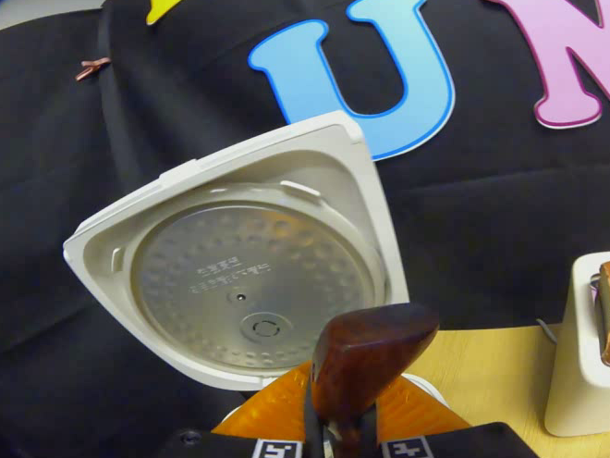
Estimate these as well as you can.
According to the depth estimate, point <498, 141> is 332 mm from the camera.
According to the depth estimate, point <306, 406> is 89 mm from the camera.
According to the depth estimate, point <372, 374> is 75 mm from the camera.
